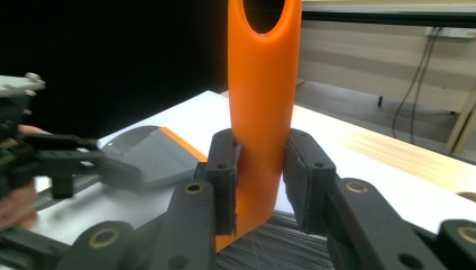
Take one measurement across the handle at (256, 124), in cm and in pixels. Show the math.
True size ~ 2.2 cm
Edges: (231, 123), (289, 126)
Apparent size = sqrt((289 - 231)**2 + (126 - 123)**2) = 58 px
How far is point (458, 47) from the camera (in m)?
1.034
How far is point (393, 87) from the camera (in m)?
1.270
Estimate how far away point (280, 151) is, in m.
0.096
